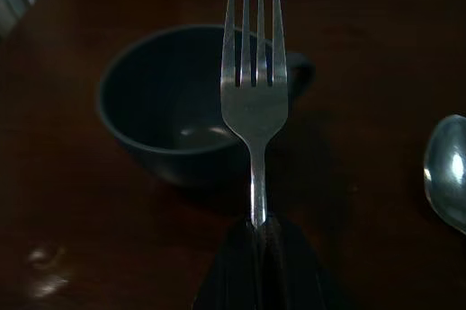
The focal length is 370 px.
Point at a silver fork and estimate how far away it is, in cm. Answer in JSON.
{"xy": [254, 110], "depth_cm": 13.0}
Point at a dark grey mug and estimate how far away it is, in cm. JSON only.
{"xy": [177, 119], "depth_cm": 25.2}
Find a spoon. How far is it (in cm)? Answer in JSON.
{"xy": [463, 169], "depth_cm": 20.7}
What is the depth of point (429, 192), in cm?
21.5
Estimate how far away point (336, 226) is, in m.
0.221
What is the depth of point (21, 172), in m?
0.267
